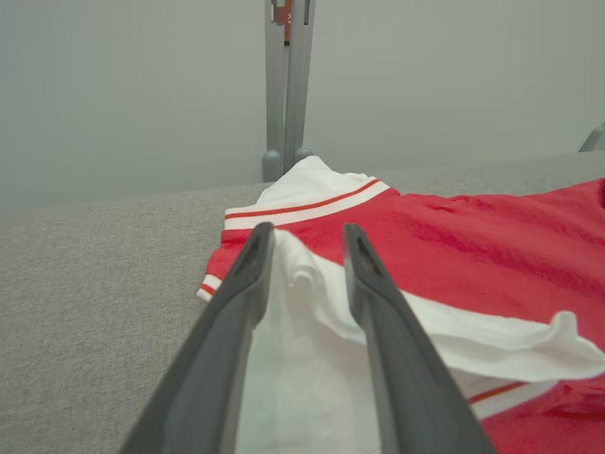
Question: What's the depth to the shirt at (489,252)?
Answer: 244 millimetres

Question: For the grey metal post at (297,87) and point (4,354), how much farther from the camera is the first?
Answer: 385 millimetres

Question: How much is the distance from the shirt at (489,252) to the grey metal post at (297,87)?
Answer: 440 millimetres

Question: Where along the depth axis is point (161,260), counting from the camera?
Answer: 228 millimetres

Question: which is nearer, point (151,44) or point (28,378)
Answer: Point (28,378)

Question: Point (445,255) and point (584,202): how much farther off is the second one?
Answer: 54 millimetres

